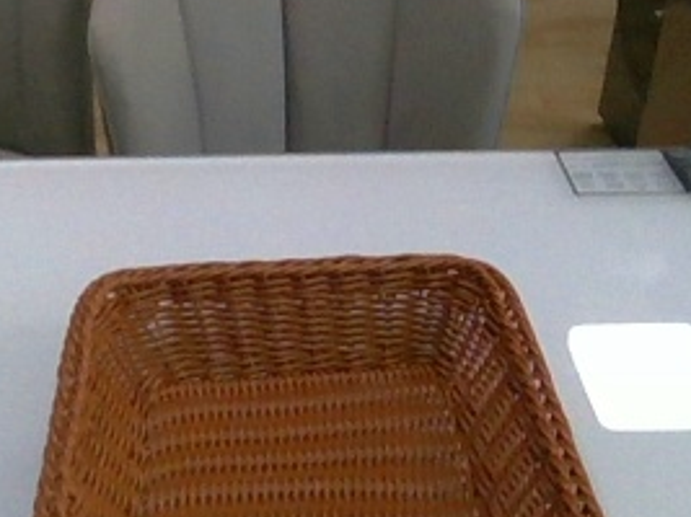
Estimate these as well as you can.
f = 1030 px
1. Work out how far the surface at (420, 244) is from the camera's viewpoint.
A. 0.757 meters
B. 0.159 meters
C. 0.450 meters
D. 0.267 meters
A. 0.757 meters
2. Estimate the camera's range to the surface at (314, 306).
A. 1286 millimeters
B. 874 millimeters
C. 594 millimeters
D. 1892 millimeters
C. 594 millimeters
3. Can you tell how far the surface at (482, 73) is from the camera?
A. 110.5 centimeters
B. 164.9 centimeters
A. 110.5 centimeters
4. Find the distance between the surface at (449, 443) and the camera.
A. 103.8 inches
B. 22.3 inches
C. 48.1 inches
B. 22.3 inches
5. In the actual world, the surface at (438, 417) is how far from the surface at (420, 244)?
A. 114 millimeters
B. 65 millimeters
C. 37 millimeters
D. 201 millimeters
D. 201 millimeters
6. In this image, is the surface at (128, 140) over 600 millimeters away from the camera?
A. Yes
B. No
A. Yes
